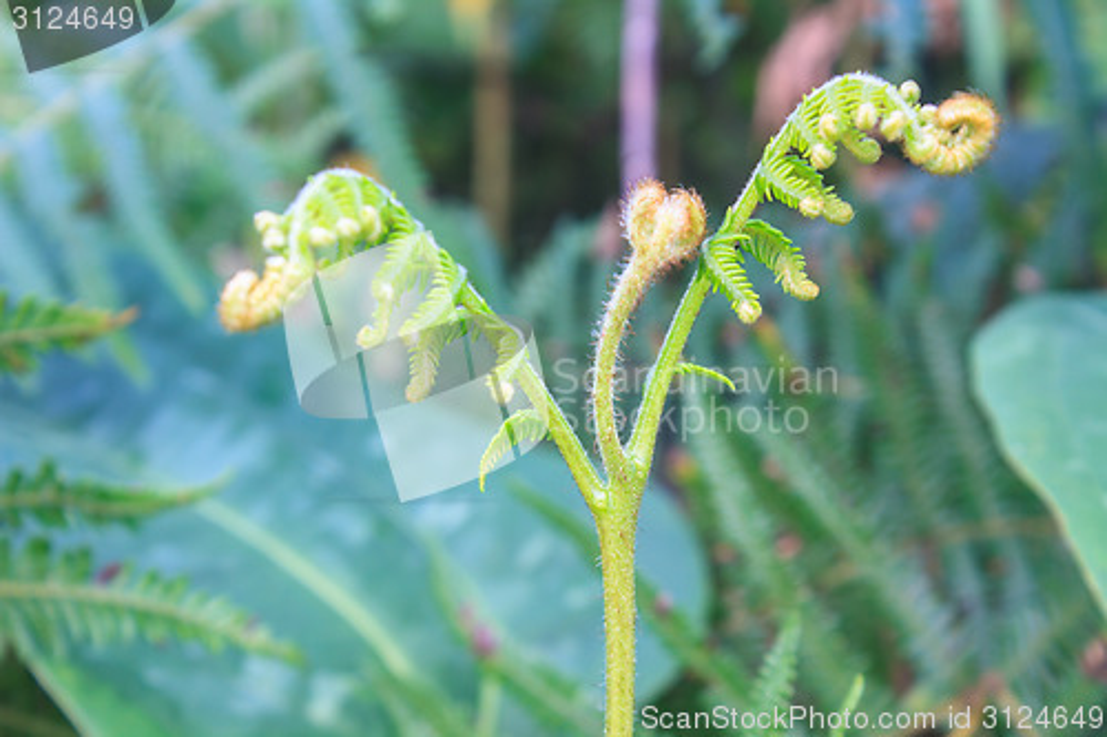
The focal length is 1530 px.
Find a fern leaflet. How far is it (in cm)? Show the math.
Position in the image: (512, 437)
Opposite edges: (481, 468), (539, 412)
Size in the image = sqrt((539 - 481)**2 + (468 - 412)**2) = 81 px
Physical size ~ 1.1 cm
Distance from the camera = focal length * physical size / size in the image = 1530 * 1.1 / 81 = 20.8 cm
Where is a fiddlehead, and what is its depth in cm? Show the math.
Position in the image: (406, 268)
Opposite edges: (260, 215), (596, 481)
Size in the image = sqrt((596 - 260)**2 + (481 - 215)**2) = 429 px
Physical size ~ 5.7 cm
Distance from the camera = focal length * physical size / size in the image = 1530 * 5.7 / 429 = 20.3 cm
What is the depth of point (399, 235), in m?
0.21
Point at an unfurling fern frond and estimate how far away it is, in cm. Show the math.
Position in the image: (818, 151)
Opposite edges: (705, 266), (964, 94)
Size in the image = sqrt((964 - 705)**2 + (266 - 94)**2) = 311 px
Physical size ~ 4.3 cm
Distance from the camera = focal length * physical size / size in the image = 1530 * 4.3 / 311 = 21.2 cm
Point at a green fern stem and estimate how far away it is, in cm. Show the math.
Position in the image: (678, 344)
Opposite edges: (632, 457), (751, 178)
Size in the image = sqrt((751 - 632)**2 + (457 - 178)**2) = 303 px
Physical size ~ 4.2 cm
Distance from the camera = focal length * physical size / size in the image = 1530 * 4.2 / 303 = 21.2 cm
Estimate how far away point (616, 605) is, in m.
0.21
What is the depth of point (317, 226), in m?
0.20
